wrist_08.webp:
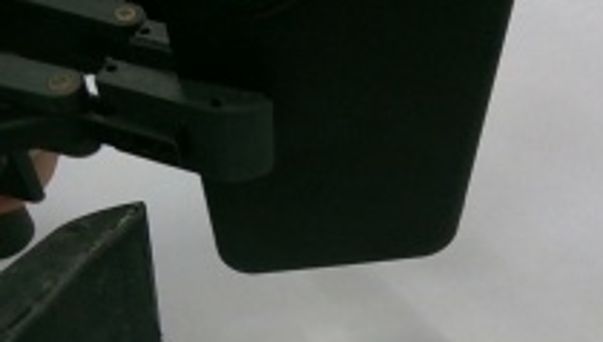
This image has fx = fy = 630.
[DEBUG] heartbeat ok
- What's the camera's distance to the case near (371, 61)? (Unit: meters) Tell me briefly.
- Approximately 0.137 meters.
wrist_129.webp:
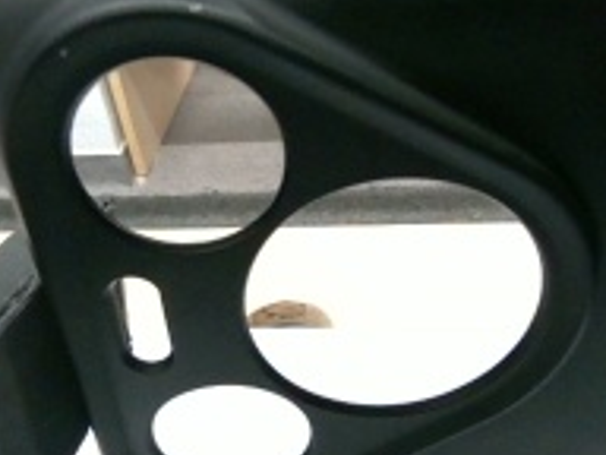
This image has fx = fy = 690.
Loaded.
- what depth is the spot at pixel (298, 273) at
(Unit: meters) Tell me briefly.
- 0.352 meters.
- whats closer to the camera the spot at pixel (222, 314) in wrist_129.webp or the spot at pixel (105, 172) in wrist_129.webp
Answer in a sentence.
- The spot at pixel (222, 314) in wrist_129.webp is nearer the lens.
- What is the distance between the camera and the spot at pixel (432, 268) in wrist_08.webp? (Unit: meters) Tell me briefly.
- About 0.254 meters from the camera.
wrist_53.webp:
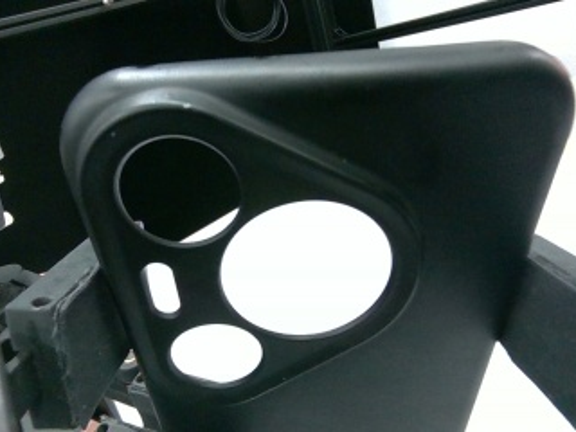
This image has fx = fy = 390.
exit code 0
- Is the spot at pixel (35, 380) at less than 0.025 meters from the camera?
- No
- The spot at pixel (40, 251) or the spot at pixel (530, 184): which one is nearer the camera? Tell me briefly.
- Looks like the spot at pixel (530, 184).
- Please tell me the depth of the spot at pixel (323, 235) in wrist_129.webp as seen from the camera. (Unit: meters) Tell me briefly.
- Around 0.384 meters.
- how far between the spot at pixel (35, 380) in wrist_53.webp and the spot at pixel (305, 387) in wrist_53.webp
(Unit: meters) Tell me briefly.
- 0.050 meters or so.
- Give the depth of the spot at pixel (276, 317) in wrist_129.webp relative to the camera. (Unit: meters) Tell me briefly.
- 0.323 meters.
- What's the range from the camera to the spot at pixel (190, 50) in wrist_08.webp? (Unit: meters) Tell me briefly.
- Looks like 0.139 meters.
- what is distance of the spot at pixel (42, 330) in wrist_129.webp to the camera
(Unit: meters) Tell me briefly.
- Approximately 0.076 meters.
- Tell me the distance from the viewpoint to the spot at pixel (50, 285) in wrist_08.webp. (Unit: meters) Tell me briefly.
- Somewhere near 0.072 meters.
